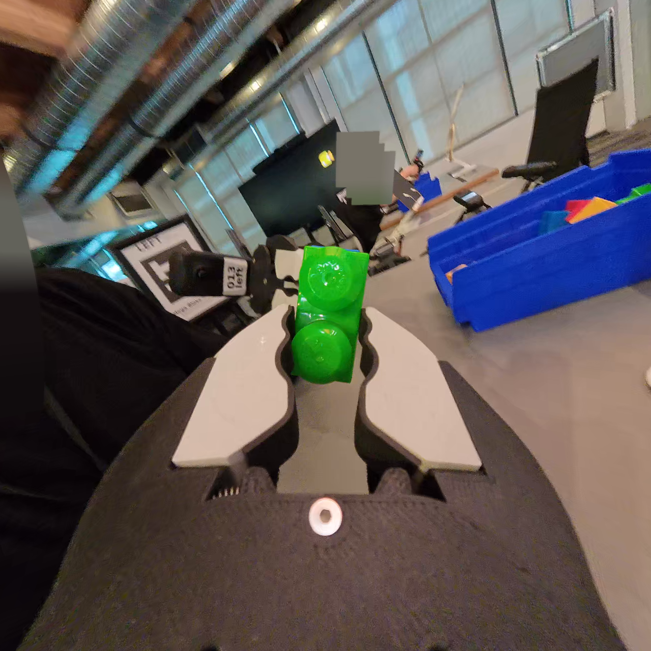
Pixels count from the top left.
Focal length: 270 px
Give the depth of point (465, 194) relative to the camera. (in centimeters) Around 85.9 cm
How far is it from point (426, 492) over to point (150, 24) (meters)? Around 3.508 m
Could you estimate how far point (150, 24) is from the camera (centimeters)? Around 216.8 cm
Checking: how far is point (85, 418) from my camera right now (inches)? Around 11.3 in
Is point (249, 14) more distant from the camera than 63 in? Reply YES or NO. YES
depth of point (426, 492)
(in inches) Around 2.5 in
